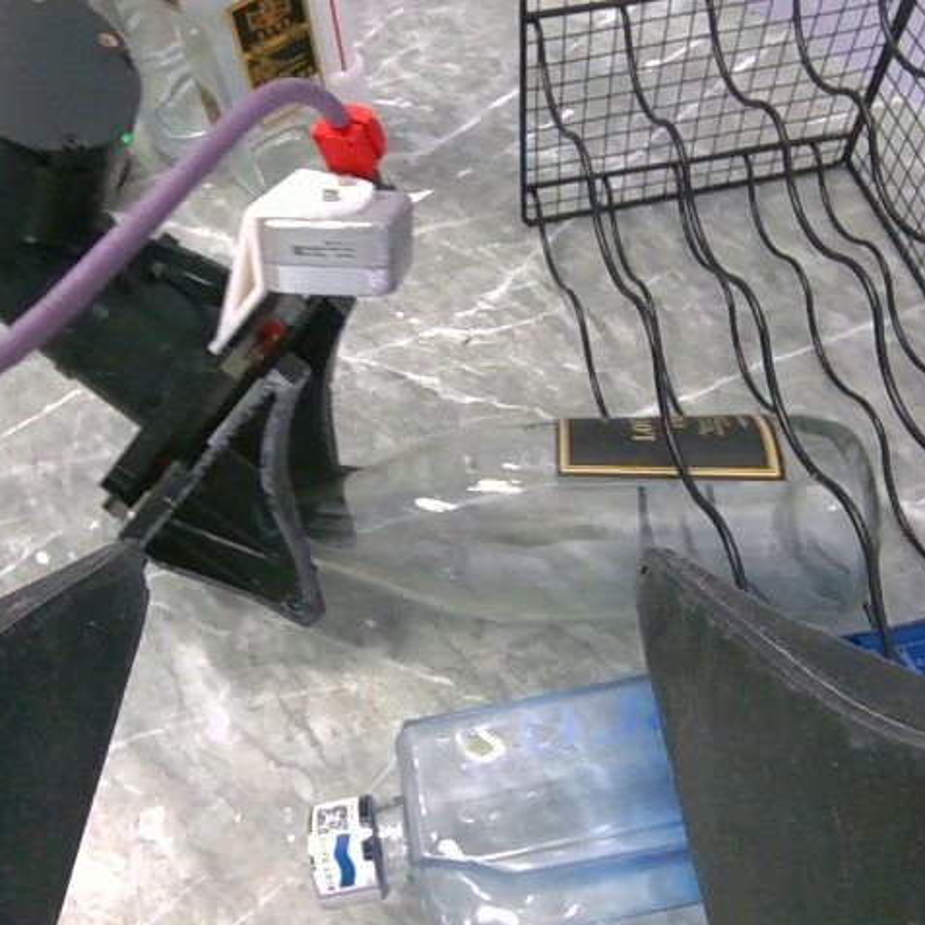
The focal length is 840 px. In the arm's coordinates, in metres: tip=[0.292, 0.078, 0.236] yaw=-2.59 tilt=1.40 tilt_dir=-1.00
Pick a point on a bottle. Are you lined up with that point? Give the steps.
Bottle: pixel (532, 838)
Spot straight below the gripper: (448, 750)
Error right in the picture: about 0.026 m
Error up in the picture: about -0.028 m
Picture right, in the arm's axes = (cos(yaw), sin(yaw)) = (cos(-2.59), sin(-2.59)) = (-0.852, -0.524)
Picture up, in the arm's axes = (-sin(yaw), cos(yaw)) = (0.524, -0.852)
Move = error right * picture right + error up * picture up = 0.026 * (-0.852, -0.524) + (-0.028) * (0.524, -0.852) = (-0.037, 0.010) m
Target = tip + move = (0.292, 0.078) + (-0.037, 0.010) = (0.255, 0.088) m
Length of the move = sqrt((-0.037)^2 + 0.010^2) = 0.038 m
Lined up (within 0.02 m)? 0.038 >= 0.02, so no
